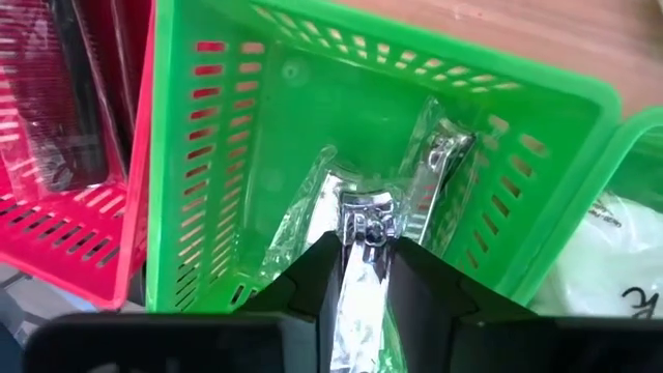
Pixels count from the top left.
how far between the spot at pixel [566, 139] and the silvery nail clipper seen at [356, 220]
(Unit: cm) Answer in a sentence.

The spot at pixel [566, 139] and the silvery nail clipper seen at [356, 220] are 5.8 centimeters apart.

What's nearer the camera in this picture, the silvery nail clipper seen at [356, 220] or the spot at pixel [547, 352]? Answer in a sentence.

The silvery nail clipper seen at [356, 220] and the spot at pixel [547, 352] differ in depth, and the closer of them is the spot at pixel [547, 352].

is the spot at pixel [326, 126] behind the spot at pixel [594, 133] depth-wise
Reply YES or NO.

YES

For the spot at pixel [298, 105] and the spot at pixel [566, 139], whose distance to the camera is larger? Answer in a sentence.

Between the spot at pixel [566, 139] and the spot at pixel [298, 105], the one that lies farther from the camera is the spot at pixel [298, 105].

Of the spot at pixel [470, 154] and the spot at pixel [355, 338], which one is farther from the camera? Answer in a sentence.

Of the spot at pixel [355, 338] and the spot at pixel [470, 154], the one with the larger depth is the spot at pixel [470, 154].

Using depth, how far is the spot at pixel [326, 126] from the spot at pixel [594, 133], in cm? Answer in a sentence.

Between the spot at pixel [326, 126] and the spot at pixel [594, 133], the distance is 9.4 centimeters.

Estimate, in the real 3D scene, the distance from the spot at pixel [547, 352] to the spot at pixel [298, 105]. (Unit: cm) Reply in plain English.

Straight-line distance, the spot at pixel [547, 352] to the spot at pixel [298, 105]: 12.6 centimeters.

